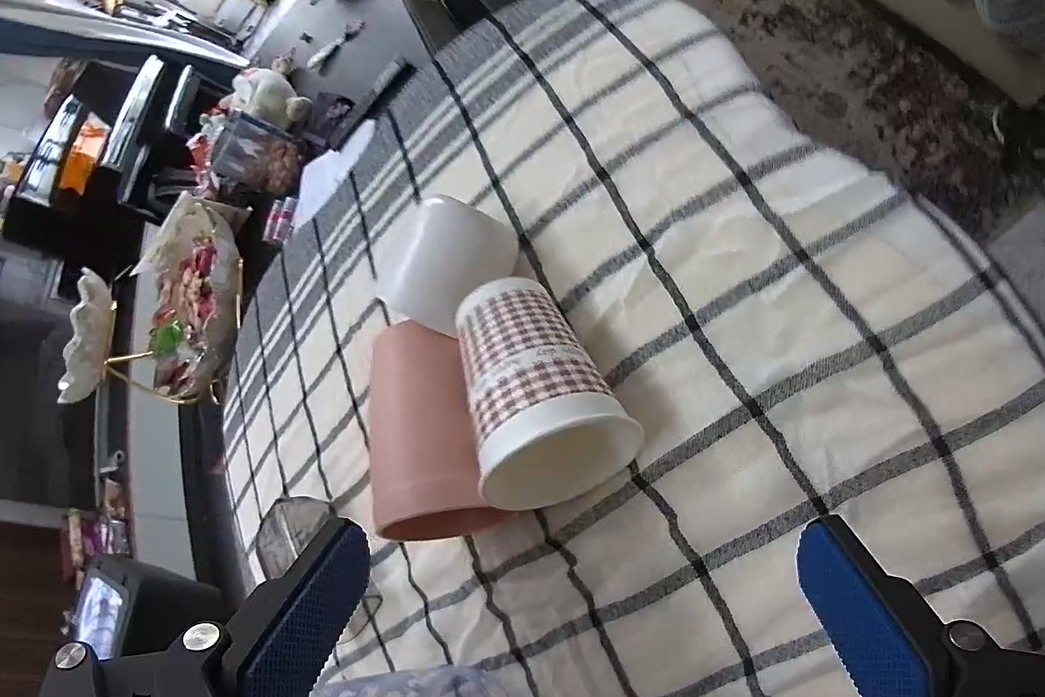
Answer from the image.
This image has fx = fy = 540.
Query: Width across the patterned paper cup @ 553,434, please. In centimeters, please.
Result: Close to 5.9 centimeters.
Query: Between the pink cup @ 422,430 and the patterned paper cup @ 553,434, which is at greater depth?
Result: The pink cup is further.
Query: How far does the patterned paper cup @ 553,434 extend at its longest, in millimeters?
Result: Approximately 103 millimeters.
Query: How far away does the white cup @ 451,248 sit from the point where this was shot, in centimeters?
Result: It's 26.1 centimeters away.
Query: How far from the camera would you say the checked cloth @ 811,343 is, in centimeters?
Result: Roughly 21.3 centimeters.
